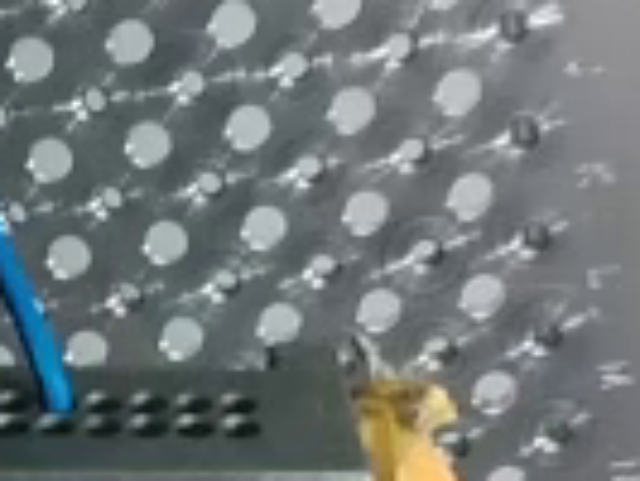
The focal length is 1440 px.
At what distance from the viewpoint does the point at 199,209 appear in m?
0.290

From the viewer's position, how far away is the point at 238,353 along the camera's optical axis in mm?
296

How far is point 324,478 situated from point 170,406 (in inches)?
0.60

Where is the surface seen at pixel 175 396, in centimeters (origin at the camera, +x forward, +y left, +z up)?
(12.0, 1.2, -1.3)

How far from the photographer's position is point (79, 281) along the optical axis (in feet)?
0.958

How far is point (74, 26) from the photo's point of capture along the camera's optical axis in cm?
28.3

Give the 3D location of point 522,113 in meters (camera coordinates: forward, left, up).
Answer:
(0.288, -0.038, 0.024)

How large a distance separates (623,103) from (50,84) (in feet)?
0.360

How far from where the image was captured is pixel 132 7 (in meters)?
0.283

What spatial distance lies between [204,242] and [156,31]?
0.141 ft

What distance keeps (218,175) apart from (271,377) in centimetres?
16.8

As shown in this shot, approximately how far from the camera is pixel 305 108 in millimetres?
286

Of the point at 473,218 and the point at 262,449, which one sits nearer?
the point at 262,449

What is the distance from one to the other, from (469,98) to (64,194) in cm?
8.1

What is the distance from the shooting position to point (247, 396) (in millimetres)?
121

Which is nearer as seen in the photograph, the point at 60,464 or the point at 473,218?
the point at 60,464

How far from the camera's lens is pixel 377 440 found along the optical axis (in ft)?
0.419

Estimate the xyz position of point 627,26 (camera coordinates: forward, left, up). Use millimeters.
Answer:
(285, -56, 39)

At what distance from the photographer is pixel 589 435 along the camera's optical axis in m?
0.299

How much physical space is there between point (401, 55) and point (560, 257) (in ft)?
0.165
